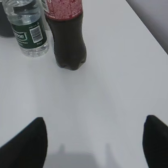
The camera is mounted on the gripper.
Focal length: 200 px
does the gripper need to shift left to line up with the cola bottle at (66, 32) Yes.
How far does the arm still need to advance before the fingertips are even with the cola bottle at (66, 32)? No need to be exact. The approach-axis offset between the TCP and the cola bottle at (66, 32) is 22 cm.
